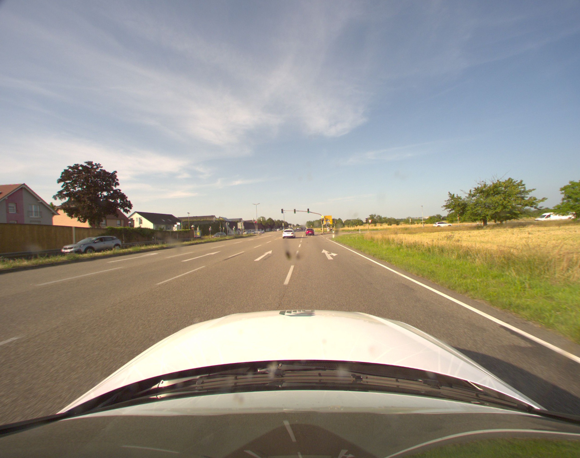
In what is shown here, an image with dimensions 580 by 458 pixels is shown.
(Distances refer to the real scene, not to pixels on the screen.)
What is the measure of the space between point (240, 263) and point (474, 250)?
964 centimetres

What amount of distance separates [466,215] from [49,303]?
140ft

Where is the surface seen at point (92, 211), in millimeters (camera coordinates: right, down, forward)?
(-26804, -2141, 28785)

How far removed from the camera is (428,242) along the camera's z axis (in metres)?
11.2

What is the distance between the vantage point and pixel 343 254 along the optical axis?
11943 mm

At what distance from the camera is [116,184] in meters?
31.8

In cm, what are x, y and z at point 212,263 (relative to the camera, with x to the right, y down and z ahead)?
(-371, 161, 989)

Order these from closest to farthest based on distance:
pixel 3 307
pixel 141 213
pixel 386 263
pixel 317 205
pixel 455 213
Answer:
pixel 3 307, pixel 386 263, pixel 455 213, pixel 317 205, pixel 141 213

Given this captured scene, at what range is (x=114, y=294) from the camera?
534 centimetres

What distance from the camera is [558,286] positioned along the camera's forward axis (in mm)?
4722

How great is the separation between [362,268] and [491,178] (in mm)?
36720

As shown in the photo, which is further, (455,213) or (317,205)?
(317,205)

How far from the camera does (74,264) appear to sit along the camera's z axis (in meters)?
10.6

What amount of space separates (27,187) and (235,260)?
4778 centimetres

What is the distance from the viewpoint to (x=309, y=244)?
64.9 feet

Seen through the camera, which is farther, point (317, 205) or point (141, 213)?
point (141, 213)

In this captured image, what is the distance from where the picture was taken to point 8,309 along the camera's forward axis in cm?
448

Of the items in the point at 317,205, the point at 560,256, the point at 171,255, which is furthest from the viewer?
the point at 317,205

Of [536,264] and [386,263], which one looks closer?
[536,264]

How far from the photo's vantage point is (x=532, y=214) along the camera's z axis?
36.3 meters

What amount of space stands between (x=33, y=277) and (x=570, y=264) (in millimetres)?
16108

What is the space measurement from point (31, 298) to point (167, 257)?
7.42 m

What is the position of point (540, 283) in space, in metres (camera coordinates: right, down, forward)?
(5.57, 1.25, 4.90)
